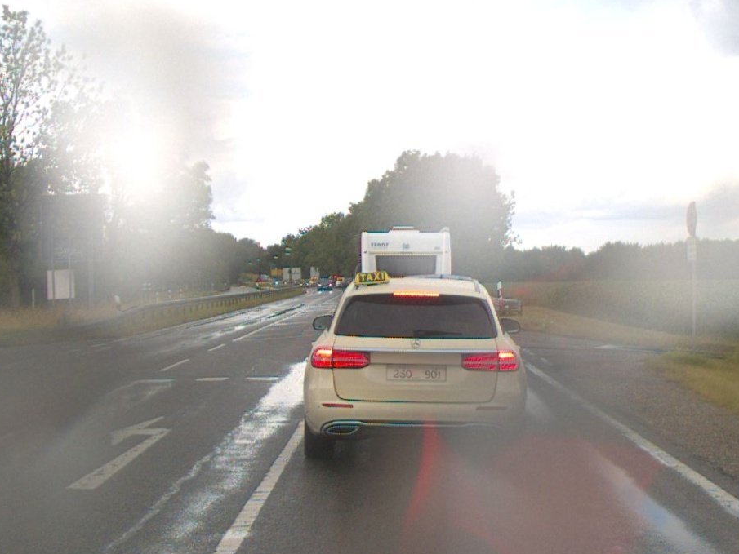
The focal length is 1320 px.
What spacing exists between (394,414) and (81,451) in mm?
3304

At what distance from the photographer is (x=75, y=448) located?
472 inches

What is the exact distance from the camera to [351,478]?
9.93 metres

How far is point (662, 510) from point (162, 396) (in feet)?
31.3

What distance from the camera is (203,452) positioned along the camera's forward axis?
11740 mm

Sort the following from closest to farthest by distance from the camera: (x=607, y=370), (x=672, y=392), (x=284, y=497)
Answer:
(x=284, y=497) → (x=672, y=392) → (x=607, y=370)

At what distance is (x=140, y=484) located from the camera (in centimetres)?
976

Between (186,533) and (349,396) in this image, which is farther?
(349,396)

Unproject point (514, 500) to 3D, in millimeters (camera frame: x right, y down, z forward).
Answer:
(1060, 1555, 9600)

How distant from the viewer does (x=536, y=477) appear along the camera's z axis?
33.1 ft

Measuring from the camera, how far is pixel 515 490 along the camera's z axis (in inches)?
373

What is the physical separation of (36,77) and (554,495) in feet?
153

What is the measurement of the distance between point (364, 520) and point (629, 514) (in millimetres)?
1725

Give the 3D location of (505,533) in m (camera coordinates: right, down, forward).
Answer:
(0.81, 1.46, 7.87)

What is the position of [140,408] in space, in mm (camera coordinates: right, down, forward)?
(-2761, 1520, 16052)

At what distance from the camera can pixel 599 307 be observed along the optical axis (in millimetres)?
65883

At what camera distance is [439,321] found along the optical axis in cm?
1004

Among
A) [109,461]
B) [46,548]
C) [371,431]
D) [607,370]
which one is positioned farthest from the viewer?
[607,370]

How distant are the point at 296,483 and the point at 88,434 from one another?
3.73 m

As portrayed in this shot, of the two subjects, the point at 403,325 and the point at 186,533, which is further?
the point at 403,325

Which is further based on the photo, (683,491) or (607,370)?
(607,370)

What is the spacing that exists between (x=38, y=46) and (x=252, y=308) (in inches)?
913

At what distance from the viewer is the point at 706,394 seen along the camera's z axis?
1838 cm
